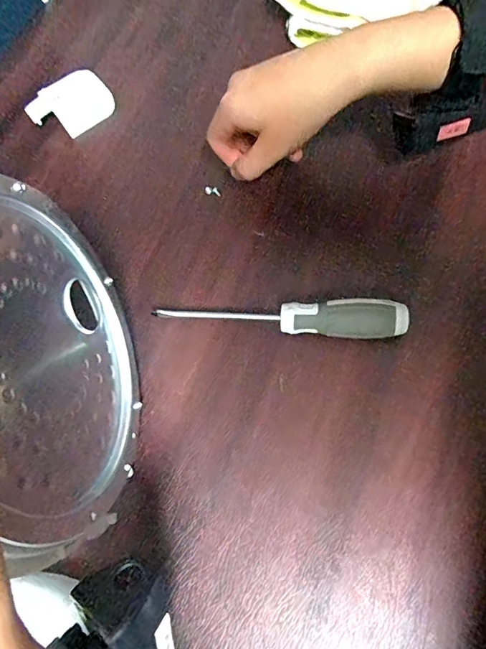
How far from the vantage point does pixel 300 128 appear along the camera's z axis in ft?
1.038

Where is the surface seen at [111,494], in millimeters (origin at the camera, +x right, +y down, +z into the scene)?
(-87, 112, 297)

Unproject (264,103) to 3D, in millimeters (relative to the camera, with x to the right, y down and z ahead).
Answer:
(15, -155, 313)

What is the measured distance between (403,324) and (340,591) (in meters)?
0.176

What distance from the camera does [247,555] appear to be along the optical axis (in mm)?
283

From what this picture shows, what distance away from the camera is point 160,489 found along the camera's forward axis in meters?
0.301

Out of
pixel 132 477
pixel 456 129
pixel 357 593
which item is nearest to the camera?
pixel 357 593

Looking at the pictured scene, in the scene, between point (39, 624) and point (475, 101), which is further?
point (475, 101)

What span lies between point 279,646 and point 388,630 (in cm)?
6.3

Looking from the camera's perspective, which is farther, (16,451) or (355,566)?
(355,566)

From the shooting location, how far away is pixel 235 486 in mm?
298

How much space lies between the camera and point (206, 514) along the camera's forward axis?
11.53 inches

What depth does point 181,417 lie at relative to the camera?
323mm

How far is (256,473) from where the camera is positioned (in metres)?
0.301

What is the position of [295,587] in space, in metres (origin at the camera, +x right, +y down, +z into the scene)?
(0.032, 0.160, 0.273)

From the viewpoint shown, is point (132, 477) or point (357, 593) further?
point (132, 477)

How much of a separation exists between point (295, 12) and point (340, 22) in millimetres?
47

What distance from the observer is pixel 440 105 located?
343 millimetres

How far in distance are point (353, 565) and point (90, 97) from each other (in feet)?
1.556

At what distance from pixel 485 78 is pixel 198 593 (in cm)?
39.1

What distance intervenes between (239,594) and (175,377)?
5.82 inches

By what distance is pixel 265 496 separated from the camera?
295 mm

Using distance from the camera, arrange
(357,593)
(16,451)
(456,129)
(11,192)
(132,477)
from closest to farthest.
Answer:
(16,451), (11,192), (357,593), (132,477), (456,129)
